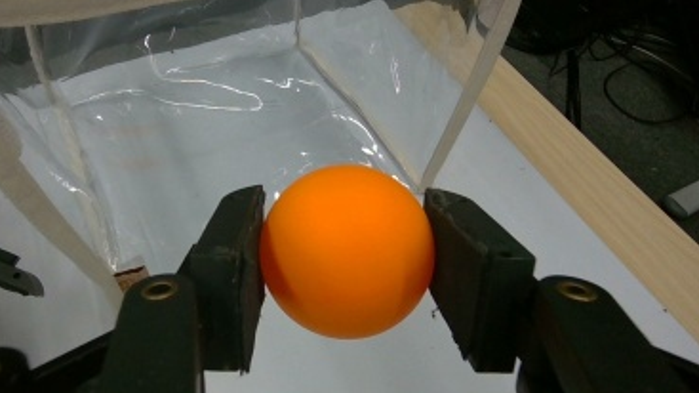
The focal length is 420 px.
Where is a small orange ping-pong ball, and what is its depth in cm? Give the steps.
Position in the image: (345, 239)
Edge pixels: (286, 190), (408, 313)
Size in pixels = √((408 - 286)² + (313 - 190)²) = 173 px
Real size ≈ 3.7 cm
Depth = focal length × real size / size in pixels = 420 × 3.7 / 173 = 9.0 cm
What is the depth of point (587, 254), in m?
0.321
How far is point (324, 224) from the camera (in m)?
0.084
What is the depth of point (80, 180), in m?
0.318
